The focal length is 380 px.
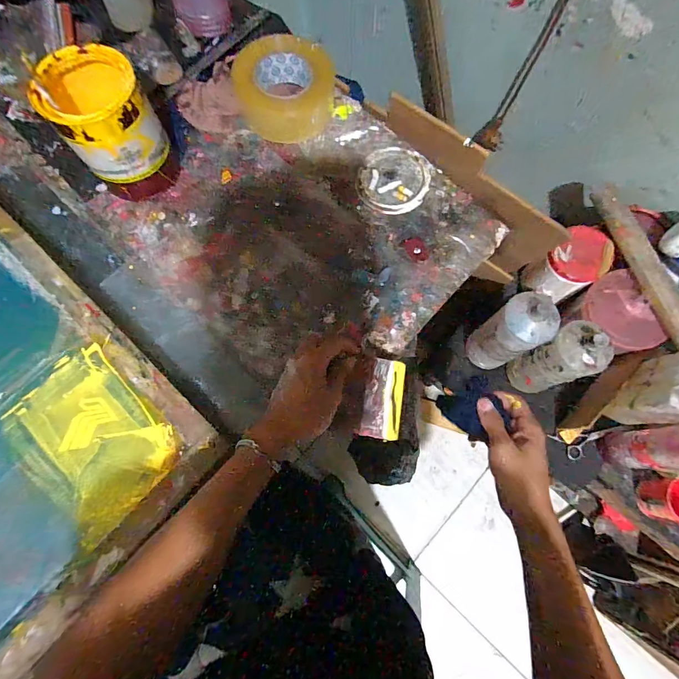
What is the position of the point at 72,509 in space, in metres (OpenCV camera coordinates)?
(-0.294, 0.188, 0.429)

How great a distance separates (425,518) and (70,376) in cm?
87.2

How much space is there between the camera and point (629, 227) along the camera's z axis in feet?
1.950

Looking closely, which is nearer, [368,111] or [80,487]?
[80,487]

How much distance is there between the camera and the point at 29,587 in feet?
1.351

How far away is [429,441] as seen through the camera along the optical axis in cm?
104.4

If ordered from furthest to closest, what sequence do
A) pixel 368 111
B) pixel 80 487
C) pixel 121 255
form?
pixel 368 111
pixel 121 255
pixel 80 487

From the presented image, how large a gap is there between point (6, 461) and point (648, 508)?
0.962 m

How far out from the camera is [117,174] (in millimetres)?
475

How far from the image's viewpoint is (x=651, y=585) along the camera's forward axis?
76.4 centimetres

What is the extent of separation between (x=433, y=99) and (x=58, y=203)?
706 millimetres

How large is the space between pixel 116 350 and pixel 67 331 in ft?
0.269

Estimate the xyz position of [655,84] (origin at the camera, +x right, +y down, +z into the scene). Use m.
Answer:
(0.457, -0.369, 0.538)

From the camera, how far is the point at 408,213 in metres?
0.523

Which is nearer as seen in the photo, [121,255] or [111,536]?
[111,536]

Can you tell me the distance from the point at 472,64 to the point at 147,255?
2.139 feet

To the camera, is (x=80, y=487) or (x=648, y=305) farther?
(x=648, y=305)

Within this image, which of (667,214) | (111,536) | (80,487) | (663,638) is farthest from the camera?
(663,638)

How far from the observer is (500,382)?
785mm

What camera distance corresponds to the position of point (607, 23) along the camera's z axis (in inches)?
20.42

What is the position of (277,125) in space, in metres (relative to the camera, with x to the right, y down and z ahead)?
(-0.090, -0.313, 0.560)

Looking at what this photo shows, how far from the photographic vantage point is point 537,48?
23.61 inches

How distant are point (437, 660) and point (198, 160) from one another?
1.207 meters
